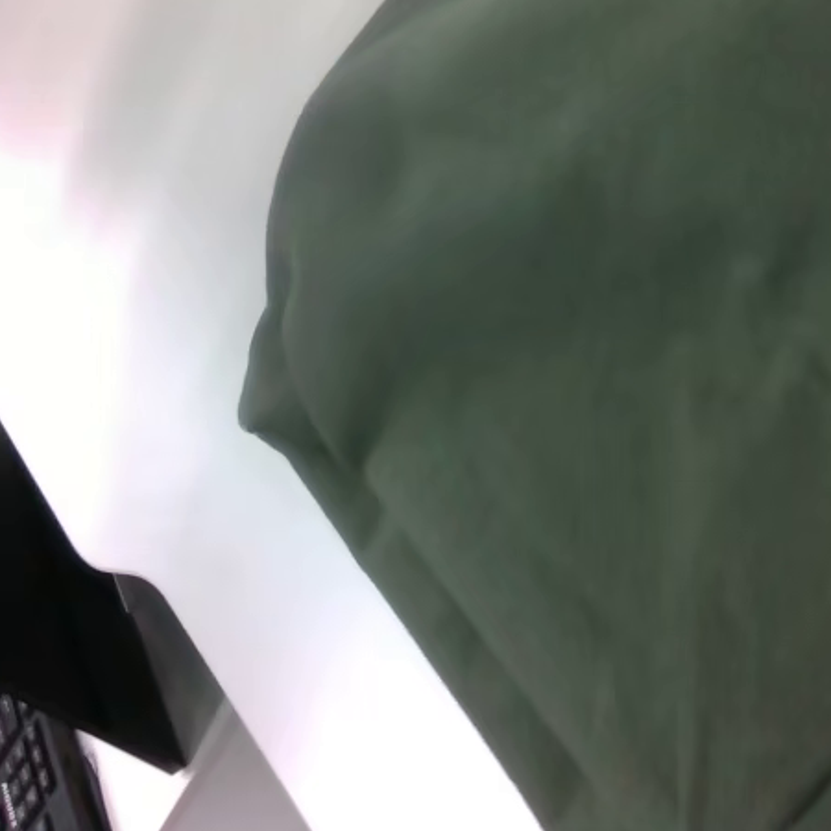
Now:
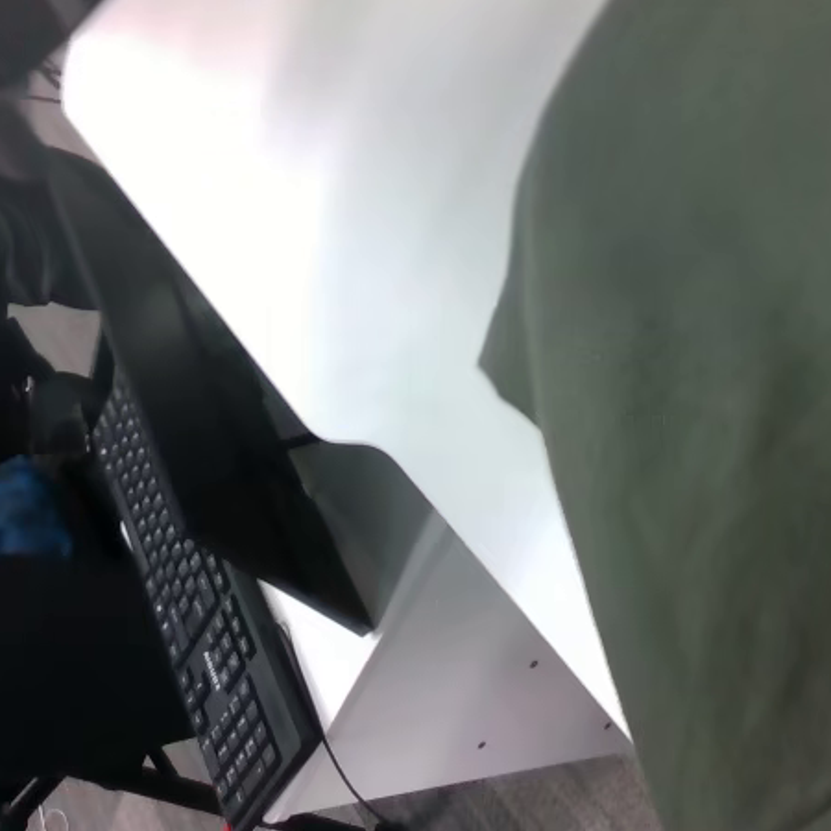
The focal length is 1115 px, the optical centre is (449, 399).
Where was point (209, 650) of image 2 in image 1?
[7, 782]
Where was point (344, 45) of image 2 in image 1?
[147, 128]
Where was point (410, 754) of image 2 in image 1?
out of view
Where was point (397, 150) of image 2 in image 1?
[192, 244]
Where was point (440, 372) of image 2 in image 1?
[217, 496]
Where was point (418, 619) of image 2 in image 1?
[236, 755]
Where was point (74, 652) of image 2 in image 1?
out of view
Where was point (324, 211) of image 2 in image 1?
[113, 306]
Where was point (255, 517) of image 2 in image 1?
[50, 640]
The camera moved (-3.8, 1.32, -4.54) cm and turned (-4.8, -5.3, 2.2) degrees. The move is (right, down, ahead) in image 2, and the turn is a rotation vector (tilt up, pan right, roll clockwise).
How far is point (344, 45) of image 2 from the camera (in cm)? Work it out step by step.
In image 1: (147, 128)
Lens distortion: small
With the camera's turn undone = (147, 128) rotated by (4.8, 5.3, -2.2) degrees = (238, 44)
Disparity in x = 238 - 344 = -106 px
Pixels from centre = 238 - 449 = -211 px
Depth = (focal length × move right - pixels from centre × move ahead) / disparity = (1115 × (-3.8) - (-211) × (-4.54)) / (-106) = (-4237 - 957.94) / (-106) = -5194.94 / (-106) = 49.0 cm
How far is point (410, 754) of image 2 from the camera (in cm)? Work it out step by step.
In image 1: out of view, so can't triangulate
Depth by eye ≈ 90.5 cm
